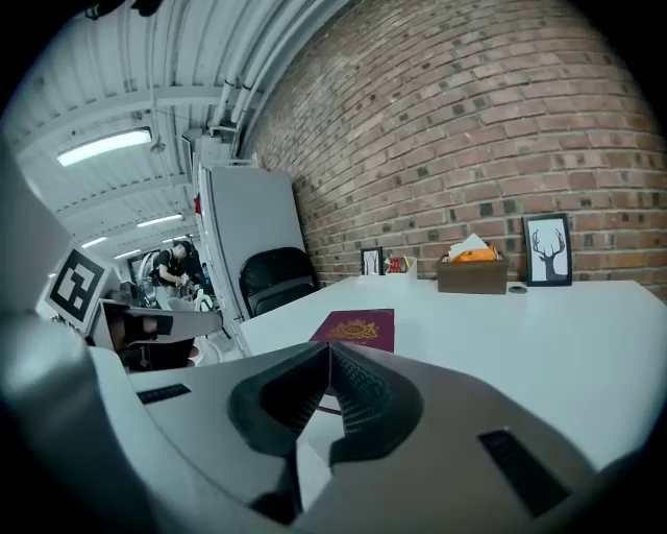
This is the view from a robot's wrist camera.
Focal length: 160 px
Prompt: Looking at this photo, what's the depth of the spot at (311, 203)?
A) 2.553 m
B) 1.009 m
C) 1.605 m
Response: B)

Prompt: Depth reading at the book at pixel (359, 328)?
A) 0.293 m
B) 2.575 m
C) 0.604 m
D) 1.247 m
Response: A)

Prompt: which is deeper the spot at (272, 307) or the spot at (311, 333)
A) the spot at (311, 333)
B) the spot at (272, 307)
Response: B)

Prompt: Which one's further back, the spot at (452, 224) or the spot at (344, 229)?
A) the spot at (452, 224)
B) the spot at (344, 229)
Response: B)

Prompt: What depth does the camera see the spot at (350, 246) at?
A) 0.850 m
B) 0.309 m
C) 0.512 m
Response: A)

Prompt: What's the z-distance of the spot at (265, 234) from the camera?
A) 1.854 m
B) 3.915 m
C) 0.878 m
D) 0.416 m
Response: C)

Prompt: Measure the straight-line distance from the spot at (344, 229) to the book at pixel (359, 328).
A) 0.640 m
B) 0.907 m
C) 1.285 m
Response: A)

